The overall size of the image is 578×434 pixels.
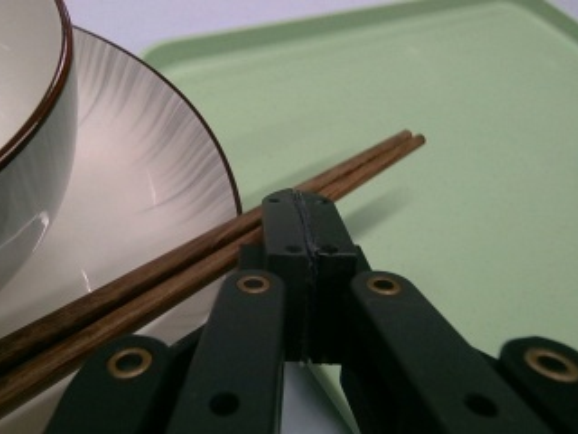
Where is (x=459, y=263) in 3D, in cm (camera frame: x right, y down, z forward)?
(7.2, 2.0, 17.2)

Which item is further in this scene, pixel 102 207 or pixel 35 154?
pixel 102 207

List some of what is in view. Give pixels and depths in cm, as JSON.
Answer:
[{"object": "bowl", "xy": [8, 181], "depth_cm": 5.7}]

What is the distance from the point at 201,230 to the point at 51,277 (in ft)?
0.153

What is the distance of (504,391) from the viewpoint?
52 mm

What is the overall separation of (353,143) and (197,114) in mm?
86

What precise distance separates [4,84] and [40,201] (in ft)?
0.188

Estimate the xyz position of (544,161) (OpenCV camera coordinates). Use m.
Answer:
(0.144, -0.031, 0.234)

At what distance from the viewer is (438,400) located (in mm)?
50

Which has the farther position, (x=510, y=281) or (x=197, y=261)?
(x=510, y=281)

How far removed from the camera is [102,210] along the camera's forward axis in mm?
126

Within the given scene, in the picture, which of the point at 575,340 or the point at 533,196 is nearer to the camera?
the point at 575,340

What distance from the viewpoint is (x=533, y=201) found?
0.692 feet

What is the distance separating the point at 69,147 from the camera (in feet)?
0.258

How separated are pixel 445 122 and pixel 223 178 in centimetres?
15.5

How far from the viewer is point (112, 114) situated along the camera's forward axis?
138 millimetres

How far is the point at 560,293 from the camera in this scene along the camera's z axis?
0.597 feet

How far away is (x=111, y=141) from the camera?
13.7cm
